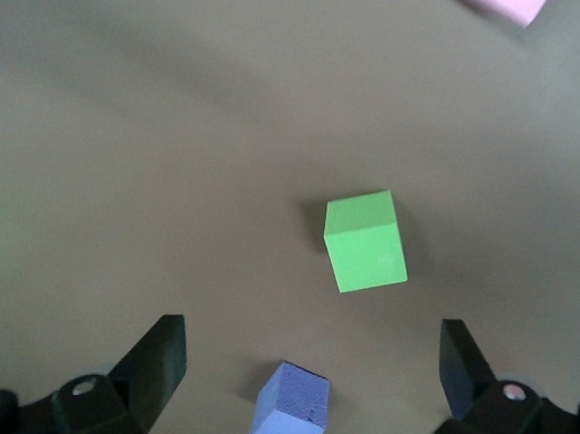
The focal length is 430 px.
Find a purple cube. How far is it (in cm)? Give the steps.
Pixel: (292, 404)
Edges: (257, 400), (329, 400)
Size in pixels = 329 - 257 = 72 px
Physical size ≈ 7.9 cm
Depth = focal length × physical size / size in pixels = 430 × 7.9 / 72 = 47.2 cm
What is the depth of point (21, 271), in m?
0.447
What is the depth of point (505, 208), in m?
0.406
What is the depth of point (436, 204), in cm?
40.6
